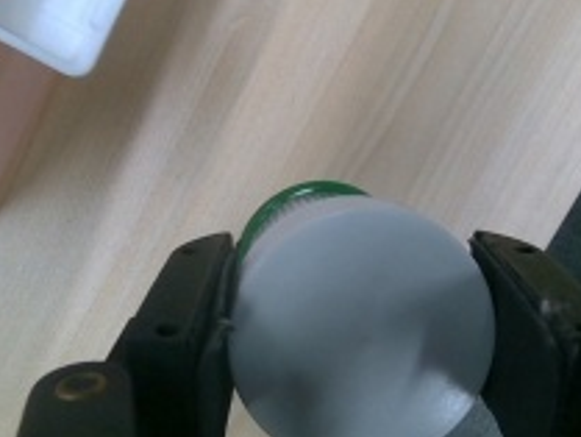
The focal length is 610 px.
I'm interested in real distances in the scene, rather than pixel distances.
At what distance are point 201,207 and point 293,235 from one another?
14.1 centimetres

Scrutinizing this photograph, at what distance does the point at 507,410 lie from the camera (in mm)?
86

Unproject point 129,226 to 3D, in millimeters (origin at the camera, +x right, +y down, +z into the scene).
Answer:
(-59, 3, 222)

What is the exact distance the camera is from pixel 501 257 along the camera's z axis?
9.3cm

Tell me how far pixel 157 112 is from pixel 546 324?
0.553 ft

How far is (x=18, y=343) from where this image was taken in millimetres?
225

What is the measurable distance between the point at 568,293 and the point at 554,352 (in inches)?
0.45

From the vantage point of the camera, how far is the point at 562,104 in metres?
0.233

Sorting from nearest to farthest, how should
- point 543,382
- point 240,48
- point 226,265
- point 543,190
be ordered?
point 543,382, point 226,265, point 240,48, point 543,190

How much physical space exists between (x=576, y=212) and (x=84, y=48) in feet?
0.862

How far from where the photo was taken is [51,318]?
0.225 metres

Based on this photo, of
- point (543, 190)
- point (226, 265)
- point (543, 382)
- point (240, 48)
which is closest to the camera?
point (543, 382)

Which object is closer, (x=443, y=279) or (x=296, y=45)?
(x=443, y=279)

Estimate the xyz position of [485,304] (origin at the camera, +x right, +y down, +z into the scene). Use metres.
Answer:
(0.029, 0.013, 0.089)

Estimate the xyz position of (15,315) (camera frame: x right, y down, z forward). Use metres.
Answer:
(-0.102, 0.036, 0.223)

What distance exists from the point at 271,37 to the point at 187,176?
58 millimetres

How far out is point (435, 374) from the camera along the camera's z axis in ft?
0.290

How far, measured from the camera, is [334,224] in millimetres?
86

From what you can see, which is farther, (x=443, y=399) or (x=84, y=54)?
(x=84, y=54)

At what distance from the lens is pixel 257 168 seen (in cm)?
22.4

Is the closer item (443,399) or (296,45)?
(443,399)

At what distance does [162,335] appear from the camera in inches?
2.99
